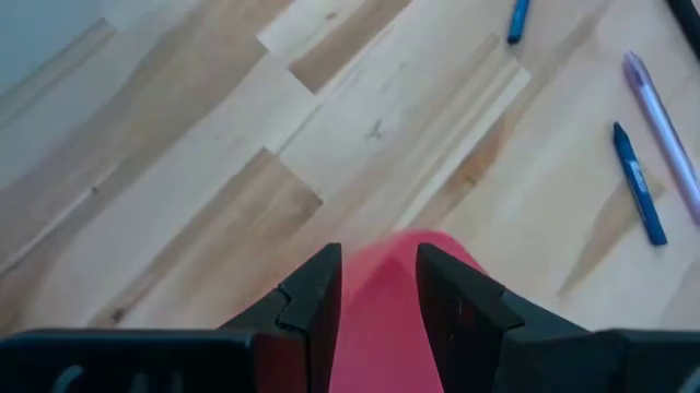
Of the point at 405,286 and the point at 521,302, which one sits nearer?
the point at 521,302

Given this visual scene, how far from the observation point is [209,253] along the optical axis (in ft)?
0.576

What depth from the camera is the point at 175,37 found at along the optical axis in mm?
177

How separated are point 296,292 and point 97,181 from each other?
0.146 m

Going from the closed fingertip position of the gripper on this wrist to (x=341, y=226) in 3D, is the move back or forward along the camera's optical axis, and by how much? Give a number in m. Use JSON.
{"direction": "forward", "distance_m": 0.083}

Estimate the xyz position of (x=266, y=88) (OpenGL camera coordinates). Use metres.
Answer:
(-0.045, 0.059, -0.187)

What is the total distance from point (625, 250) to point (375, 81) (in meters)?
0.202

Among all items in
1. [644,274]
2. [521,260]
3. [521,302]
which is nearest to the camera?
[521,302]

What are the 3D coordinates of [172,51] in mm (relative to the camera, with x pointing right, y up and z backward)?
(-91, 75, -177)

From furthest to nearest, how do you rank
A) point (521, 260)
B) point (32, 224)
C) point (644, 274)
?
point (644, 274), point (521, 260), point (32, 224)

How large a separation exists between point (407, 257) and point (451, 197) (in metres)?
0.044

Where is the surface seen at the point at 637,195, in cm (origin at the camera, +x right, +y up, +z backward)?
(19.2, 0.3, -23.6)

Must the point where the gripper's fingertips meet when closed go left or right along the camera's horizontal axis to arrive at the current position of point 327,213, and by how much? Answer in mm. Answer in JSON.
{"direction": "left", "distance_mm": 23}

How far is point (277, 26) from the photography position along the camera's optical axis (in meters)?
0.190

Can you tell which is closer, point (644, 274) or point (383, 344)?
point (383, 344)

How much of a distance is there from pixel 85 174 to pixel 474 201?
0.669 ft

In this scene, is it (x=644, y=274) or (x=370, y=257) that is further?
(x=644, y=274)

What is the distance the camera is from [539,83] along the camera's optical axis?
0.227m

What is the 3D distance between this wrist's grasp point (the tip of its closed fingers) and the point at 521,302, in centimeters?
4.7

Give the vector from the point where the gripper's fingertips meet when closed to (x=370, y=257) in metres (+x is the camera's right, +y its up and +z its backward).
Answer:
(0.000, -0.013, -0.086)

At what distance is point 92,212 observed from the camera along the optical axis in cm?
16.4

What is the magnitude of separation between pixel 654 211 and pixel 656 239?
0.064 ft

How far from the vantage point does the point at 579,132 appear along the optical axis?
0.233 metres

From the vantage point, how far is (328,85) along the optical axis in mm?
195

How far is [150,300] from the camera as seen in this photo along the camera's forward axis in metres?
0.168

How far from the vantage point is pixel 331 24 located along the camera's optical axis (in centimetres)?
19.7

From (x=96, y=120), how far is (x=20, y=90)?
0.109 feet
